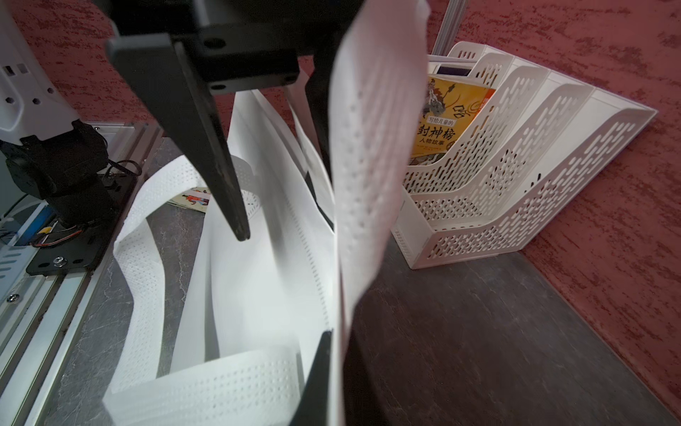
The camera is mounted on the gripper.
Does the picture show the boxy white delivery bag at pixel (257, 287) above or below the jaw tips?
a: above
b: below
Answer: a
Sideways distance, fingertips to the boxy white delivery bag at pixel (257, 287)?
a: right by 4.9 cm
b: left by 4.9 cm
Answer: b
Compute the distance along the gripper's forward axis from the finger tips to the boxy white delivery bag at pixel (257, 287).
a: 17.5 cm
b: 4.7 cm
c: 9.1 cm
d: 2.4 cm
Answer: b
